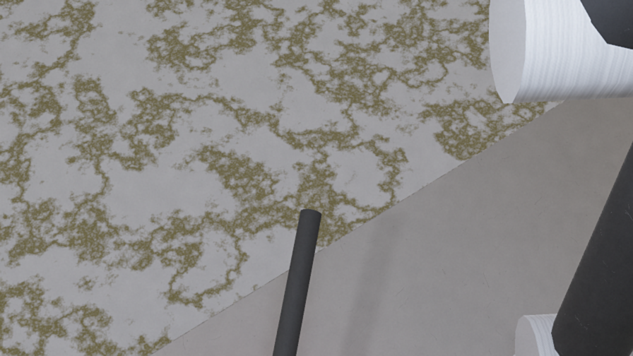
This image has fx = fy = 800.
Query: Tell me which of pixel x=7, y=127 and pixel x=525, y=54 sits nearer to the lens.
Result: Pixel x=525, y=54.
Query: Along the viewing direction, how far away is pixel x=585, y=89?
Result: 447 mm.
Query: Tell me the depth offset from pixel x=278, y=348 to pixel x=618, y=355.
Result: -96 mm.
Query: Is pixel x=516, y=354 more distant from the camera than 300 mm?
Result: Yes.
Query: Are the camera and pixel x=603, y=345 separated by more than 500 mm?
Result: Yes.
